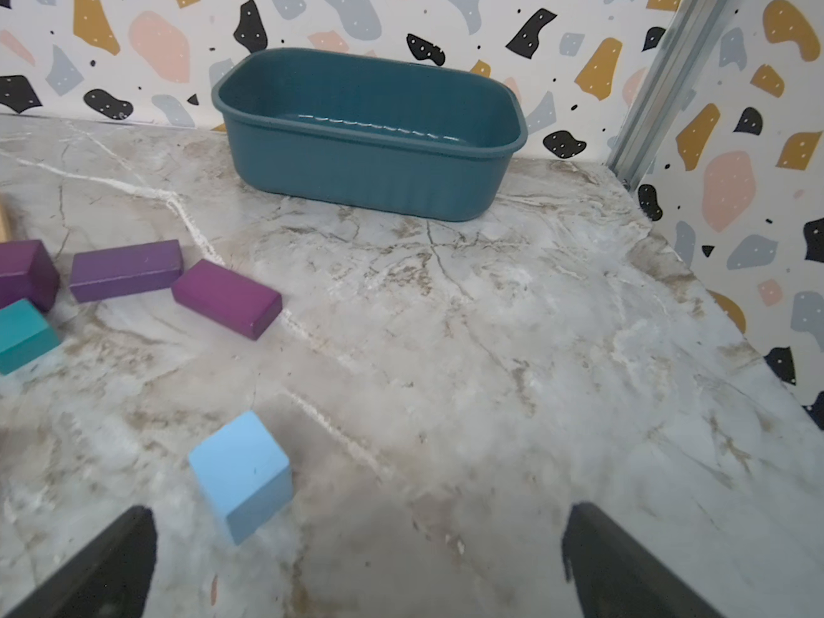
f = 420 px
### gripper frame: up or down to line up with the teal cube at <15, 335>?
You'd move down.

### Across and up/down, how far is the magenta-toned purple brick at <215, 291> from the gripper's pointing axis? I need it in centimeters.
Move the gripper 9.0cm left and 2.7cm down.

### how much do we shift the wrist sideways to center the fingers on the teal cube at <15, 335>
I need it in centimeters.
Close to 17.9cm left.

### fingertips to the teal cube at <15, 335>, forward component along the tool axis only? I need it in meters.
0.118m.

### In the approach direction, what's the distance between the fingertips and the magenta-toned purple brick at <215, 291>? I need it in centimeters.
16.0cm along the approach axis.

